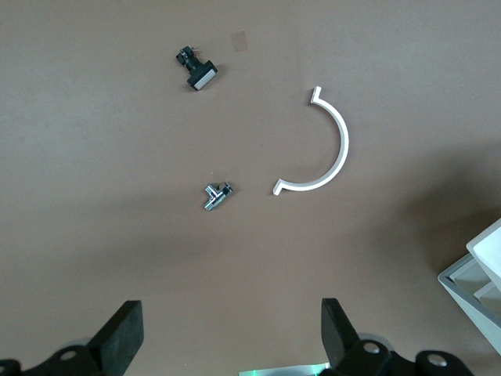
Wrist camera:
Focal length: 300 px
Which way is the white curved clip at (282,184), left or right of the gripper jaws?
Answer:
right
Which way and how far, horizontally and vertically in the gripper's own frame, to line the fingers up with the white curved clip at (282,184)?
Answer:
6.2cm to the right; 4.2cm up
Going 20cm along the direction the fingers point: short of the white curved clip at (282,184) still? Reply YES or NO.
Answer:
YES
